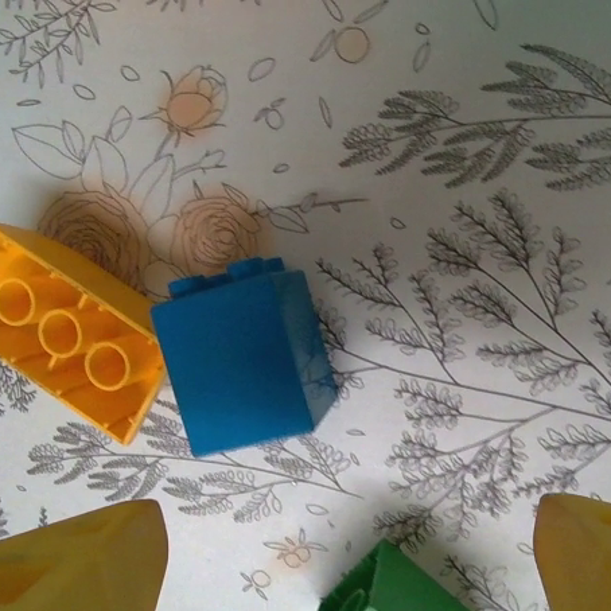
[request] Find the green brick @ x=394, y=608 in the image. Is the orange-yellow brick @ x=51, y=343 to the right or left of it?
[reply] left
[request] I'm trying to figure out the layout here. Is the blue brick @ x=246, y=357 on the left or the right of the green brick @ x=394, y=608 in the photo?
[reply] left
